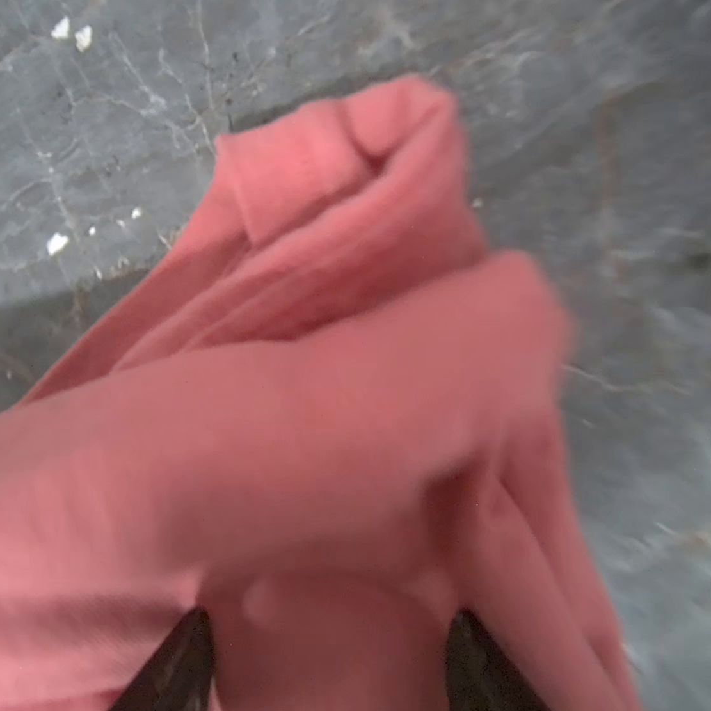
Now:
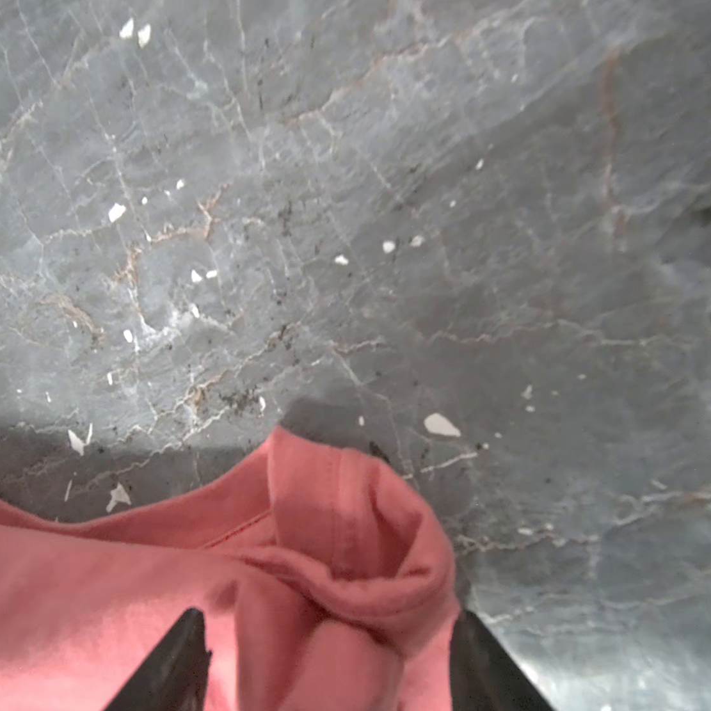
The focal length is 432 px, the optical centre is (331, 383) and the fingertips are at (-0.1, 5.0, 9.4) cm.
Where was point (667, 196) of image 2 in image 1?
[664, 242]
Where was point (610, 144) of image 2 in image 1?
[608, 188]
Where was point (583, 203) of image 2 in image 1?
[582, 247]
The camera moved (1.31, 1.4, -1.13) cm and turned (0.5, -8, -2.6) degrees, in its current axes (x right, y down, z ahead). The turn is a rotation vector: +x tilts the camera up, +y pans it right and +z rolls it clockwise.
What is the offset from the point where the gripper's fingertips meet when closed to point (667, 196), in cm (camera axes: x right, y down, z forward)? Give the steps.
Match in image 1: (664, 242)
Lens distortion: small
With the camera's turn undone = (664, 242) rotated by (-0.5, 8, 2.6) degrees = (779, 246)
Shift in x = 779 - 667 = 112 px
Pixels from centre = 779 - 331 = 448 px
Depth = (focal length * move right - pixels from centre * move ahead) / shift = (432 * 1.31 - 448 * (-1.13)) / 112 = (565.92 - (-506.24)) / 112 = 1072.16 / 112 = 9.6 cm
Right of the camera ~ 7.5 cm
Down from the camera ~ -3.9 cm
From the fingertips = (right, down, depth) - fingertips = (7.5, -3.9, 9.6) - (-0.1, 5.0, 9.4) = (7.6, -8.9, 0.2) cm
Between the fingers? no
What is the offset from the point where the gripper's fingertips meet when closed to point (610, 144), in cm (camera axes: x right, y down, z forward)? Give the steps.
Match in image 1: (608, 188)
Lens distortion: small
With the camera's turn undone = (608, 188) rotated by (-0.5, 8, 2.6) degrees = (711, 187)
Shift in x = 711 - 610 = 101 px
Pixels from centre = 711 - 331 = 380 px
Depth = (focal length * move right - pixels from centre * move ahead) / shift = (432 * 1.31 - 380 * (-1.13)) / 101 = (565.92 - (-429.4)) / 101 = 995.32 / 101 = 9.9 cm
Right of the camera ~ 6.4 cm
Down from the camera ~ -5.1 cm
From the fingertips = (right, down, depth) - fingertips = (6.4, -5.1, 9.9) - (-0.1, 5.0, 9.4) = (6.5, -10.1, 0.5) cm
Between the fingers? no
